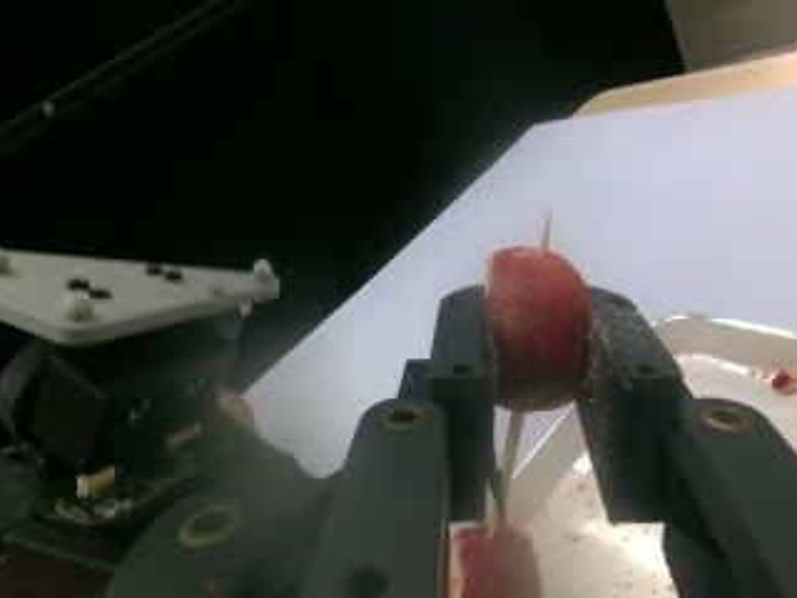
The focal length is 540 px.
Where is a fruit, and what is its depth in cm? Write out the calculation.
Position in the image: (536, 287)
Edges: (537, 250), (537, 409)
Apparent size = 409 - 250 = 159 px
Actual size ≈ 3.0 cm
Depth = focal length × actual size / apparent size = 540 × 3.0 / 159 = 10.2 cm
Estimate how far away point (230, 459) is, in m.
0.162
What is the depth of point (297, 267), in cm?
103.0
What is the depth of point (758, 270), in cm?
26.1
